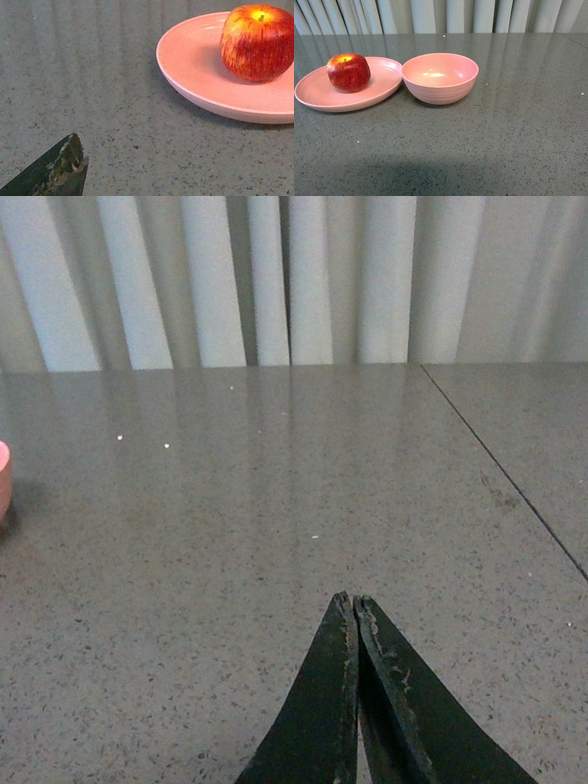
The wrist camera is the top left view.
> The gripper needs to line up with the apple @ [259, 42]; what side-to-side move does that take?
right: 4.6 cm
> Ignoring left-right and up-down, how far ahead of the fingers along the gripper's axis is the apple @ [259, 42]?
19.0 cm
